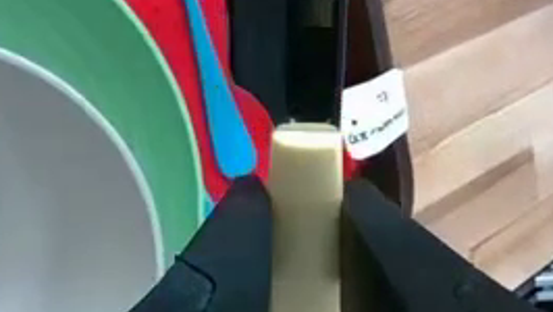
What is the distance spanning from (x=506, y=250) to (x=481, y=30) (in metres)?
0.154

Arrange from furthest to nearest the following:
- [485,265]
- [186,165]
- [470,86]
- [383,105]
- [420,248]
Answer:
[485,265]
[470,86]
[383,105]
[186,165]
[420,248]

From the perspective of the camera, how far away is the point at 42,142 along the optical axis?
0.245 m

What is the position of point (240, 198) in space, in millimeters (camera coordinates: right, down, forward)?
(-5, 6, 98)

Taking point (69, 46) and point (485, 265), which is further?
point (485, 265)

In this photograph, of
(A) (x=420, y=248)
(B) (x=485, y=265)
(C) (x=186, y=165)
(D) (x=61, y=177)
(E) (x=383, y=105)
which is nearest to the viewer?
(A) (x=420, y=248)

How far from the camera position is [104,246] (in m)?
0.253

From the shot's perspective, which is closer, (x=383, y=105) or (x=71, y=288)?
(x=71, y=288)

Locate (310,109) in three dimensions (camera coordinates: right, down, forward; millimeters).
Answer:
(5, -7, 94)

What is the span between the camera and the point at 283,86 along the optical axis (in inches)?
3.60

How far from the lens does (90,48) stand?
260mm

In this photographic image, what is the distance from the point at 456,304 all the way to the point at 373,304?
0.055 ft

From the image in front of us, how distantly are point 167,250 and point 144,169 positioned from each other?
0.036 m

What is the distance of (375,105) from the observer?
0.341 metres

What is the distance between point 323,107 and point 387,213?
0.017 metres

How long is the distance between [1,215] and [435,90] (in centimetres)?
25.4

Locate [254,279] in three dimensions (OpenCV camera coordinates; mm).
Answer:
(-2, 13, 73)

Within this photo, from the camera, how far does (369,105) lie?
339 millimetres

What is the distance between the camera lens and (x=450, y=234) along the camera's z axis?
43.5cm

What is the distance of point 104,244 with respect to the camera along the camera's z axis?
25.3 centimetres

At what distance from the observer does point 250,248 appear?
0.265 ft

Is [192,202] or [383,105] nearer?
[192,202]

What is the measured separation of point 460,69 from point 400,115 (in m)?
0.083
